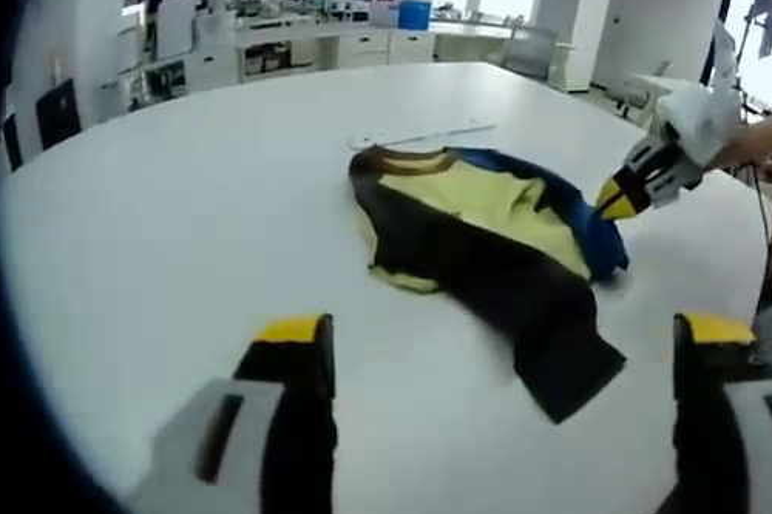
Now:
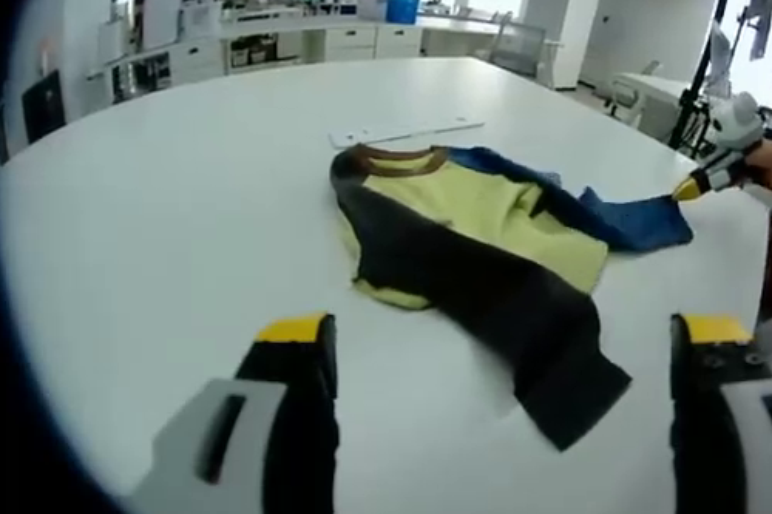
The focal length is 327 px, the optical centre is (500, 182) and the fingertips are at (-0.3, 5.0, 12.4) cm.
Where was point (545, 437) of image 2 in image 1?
[541, 411]
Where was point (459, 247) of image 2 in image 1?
[467, 236]
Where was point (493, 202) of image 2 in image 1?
[500, 197]
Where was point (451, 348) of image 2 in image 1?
[458, 327]
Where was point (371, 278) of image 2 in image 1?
[386, 265]
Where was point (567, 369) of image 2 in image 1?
[564, 348]
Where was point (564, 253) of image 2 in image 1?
[565, 243]
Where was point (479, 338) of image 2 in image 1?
[484, 319]
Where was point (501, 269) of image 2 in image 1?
[505, 257]
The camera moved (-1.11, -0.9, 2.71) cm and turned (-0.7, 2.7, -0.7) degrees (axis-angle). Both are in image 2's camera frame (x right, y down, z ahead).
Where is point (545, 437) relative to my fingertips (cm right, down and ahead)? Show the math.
Same point in image 1: (541, 411)
Lens distortion: too large to triangulate
Estimated depth ≈ 17.3 cm
Right of the camera ≈ 3.1 cm
Down from the camera ≈ 17.7 cm
Offset = (right, down, depth) - fingertips = (3.1, 17.7, 17.3) - (-0.3, 5.0, 12.4) = (3.4, 12.7, 4.9) cm
Between the fingers? no
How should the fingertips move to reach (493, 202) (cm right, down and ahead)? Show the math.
Same point in image 1: (500, 197)
Lens distortion: small
Without the rotation = (500, 197) rotated by (0.7, -2.7, 0.7) degrees = (484, 193)
Parallax in x = 484 - 493 = -9 px, too small to triangulate
Estimated depth ≈ 38.0 cm
Right of the camera = (x - centre x) * depth / focal length = (493 - 500) * 38.0 / 327 = -0.8 cm
Down from the camera = (y - centre y) * depth / focal length = (202 - 182) * 38.0 / 327 = 2.3 cm
Offset = (right, down, depth) - fingertips = (-0.8, 2.3, 38.0) - (-0.3, 5.0, 12.4) = (-0.5, -2.7, 25.6) cm
Between the fingers? no
